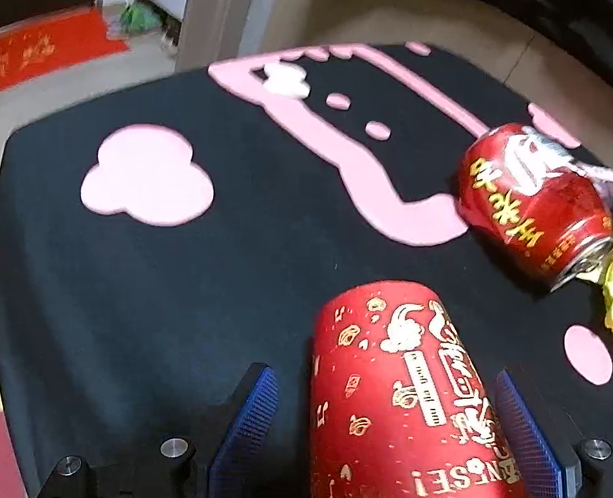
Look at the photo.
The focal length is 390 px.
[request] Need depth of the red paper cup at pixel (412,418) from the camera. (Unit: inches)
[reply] 3.5 inches.
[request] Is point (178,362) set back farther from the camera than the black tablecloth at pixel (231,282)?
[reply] No.
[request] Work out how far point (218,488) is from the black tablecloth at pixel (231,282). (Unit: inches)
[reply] 4.3 inches.
